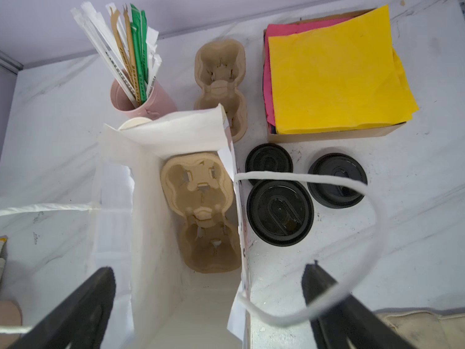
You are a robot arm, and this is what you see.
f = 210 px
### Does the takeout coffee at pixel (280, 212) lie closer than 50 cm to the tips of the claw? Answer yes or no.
Yes.

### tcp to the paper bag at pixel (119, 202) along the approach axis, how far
10.8 cm from the fingertips.

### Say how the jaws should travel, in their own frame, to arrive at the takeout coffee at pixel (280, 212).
Shift 10.1 cm to the right, 9.8 cm down and 15.4 cm forward.

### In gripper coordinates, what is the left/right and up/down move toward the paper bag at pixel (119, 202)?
To center the paper bag at pixel (119, 202) on the tool axis, the gripper moves 8.5 cm to the left and 4.6 cm down.

